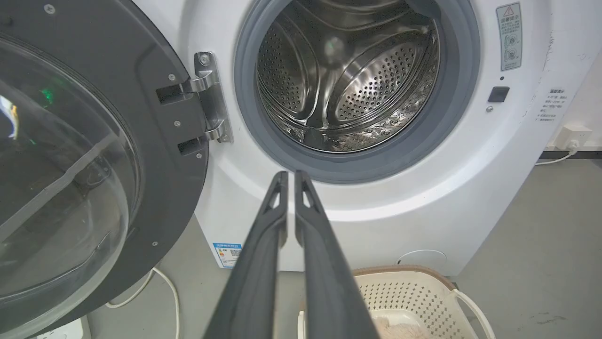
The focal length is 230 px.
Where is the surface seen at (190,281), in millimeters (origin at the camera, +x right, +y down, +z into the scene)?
(-284, 316, 612)

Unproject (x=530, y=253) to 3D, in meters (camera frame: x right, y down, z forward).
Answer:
(0.663, 0.254, 0.610)

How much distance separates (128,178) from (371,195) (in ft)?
1.264

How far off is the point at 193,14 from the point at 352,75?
1.625 ft

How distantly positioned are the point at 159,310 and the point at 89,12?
0.634 m

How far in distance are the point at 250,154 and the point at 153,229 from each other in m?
0.185

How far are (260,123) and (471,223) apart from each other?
44.0 cm

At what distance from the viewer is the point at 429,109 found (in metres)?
0.379

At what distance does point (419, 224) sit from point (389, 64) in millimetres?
453

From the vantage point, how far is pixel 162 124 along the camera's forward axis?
0.285m

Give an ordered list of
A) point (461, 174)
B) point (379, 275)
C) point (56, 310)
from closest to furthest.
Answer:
point (56, 310), point (461, 174), point (379, 275)

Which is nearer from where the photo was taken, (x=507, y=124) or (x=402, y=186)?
(x=507, y=124)

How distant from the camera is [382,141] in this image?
460 millimetres

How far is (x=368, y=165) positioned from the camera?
1.378 feet

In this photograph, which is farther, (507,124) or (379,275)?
(379,275)

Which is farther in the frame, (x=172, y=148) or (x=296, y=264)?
(x=296, y=264)

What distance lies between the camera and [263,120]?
1.237ft

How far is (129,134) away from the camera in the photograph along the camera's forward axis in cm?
26.7

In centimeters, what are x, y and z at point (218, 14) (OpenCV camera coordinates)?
(-9.8, -18.8, 28.6)

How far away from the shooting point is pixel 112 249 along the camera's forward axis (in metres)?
0.254

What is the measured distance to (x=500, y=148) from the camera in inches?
13.26

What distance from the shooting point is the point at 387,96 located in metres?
0.700

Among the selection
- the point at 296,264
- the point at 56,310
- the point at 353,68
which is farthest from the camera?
the point at 353,68
